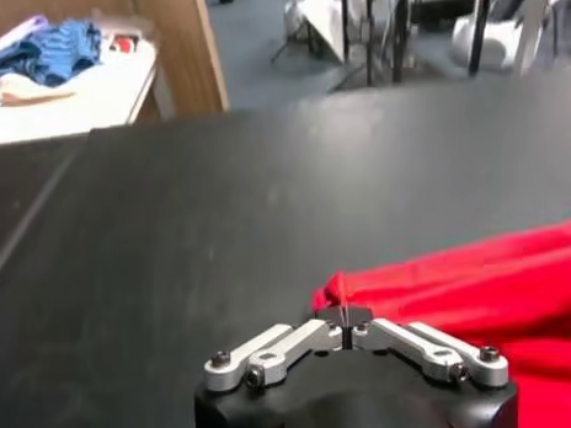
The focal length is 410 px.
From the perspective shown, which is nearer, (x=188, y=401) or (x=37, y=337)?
(x=188, y=401)

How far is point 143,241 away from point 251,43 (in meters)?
3.624

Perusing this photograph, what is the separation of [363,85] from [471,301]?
2486mm

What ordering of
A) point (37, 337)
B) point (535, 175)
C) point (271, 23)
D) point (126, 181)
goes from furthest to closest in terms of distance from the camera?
point (271, 23) > point (126, 181) > point (535, 175) > point (37, 337)

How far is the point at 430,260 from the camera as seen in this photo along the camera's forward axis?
0.294 m

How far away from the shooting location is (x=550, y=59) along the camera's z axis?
2.571 metres

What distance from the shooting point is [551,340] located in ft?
0.779

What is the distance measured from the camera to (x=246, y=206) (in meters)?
0.404

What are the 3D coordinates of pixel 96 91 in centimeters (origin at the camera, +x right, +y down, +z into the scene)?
(-31.7, -20.6, 72.1)

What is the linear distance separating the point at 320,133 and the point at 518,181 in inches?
9.22

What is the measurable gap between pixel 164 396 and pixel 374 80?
96.85 inches

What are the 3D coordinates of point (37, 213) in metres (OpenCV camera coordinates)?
(-0.253, 0.000, 0.441)

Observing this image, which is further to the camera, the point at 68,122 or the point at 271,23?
the point at 271,23

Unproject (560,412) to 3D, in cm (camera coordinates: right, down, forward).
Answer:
(16.3, 11.8, 22.2)

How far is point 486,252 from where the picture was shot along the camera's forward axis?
0.942 feet

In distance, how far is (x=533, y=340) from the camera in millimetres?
248

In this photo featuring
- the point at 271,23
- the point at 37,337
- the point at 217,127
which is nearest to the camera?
the point at 37,337

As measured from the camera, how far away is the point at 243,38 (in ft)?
12.448

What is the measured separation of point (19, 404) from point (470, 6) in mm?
4011

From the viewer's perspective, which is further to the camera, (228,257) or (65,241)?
(65,241)

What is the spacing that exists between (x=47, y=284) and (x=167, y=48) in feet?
2.901

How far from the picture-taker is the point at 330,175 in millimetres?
427

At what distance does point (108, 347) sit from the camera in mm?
290
